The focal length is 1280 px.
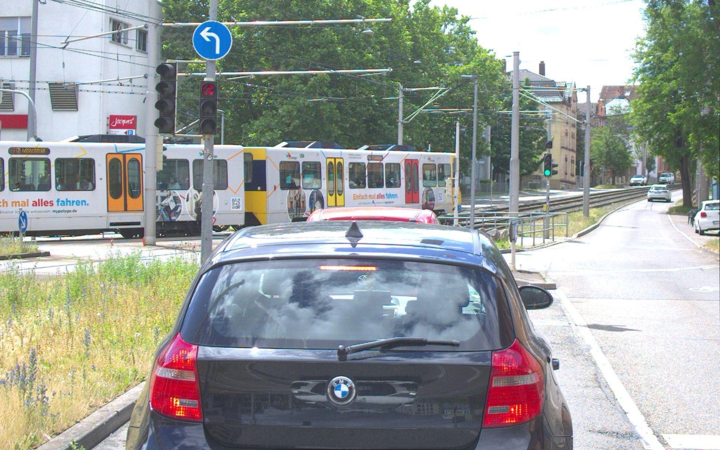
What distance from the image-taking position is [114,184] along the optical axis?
148 ft

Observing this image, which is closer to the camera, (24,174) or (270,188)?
(24,174)

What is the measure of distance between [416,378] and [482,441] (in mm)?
299

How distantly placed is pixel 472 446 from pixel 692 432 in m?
4.85

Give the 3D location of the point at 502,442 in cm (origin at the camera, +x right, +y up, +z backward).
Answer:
(50, -76, -443)

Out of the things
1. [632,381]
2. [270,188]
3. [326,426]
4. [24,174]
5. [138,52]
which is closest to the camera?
[326,426]

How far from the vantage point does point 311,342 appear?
4.85 metres

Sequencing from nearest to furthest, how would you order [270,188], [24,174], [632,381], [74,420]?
[74,420] < [632,381] < [24,174] < [270,188]

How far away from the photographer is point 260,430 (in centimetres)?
439

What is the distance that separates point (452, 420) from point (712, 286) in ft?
67.7

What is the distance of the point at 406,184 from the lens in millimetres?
60474

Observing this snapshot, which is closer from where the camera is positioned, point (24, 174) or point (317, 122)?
point (24, 174)

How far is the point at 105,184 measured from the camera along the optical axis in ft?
148

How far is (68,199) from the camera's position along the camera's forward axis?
4395cm

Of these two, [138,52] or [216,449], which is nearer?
[216,449]

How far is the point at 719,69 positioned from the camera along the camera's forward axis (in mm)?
38209

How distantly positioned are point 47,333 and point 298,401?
8671 mm

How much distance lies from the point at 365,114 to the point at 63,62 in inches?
699

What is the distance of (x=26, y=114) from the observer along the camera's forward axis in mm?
69642

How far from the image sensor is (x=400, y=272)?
15.1 ft

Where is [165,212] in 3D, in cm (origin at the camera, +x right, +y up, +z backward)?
(-603, 24, -4025)

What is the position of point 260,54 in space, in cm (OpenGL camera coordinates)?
(-569, 972, -7555)

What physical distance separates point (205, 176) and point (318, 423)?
143 feet
